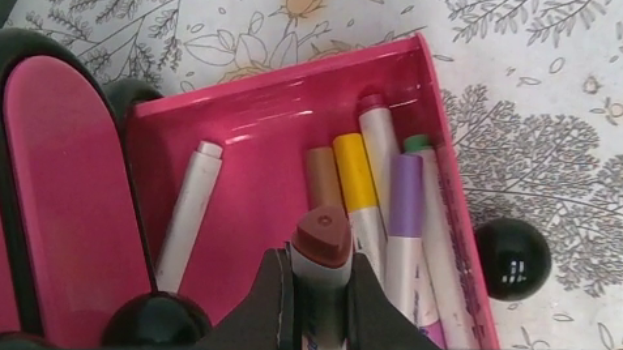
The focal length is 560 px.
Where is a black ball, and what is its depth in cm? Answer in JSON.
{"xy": [513, 252], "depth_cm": 19.7}
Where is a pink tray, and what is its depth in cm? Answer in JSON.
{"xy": [272, 115], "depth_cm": 23.8}
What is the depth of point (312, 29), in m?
0.25
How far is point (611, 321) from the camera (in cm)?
22.0
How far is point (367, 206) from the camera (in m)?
0.22
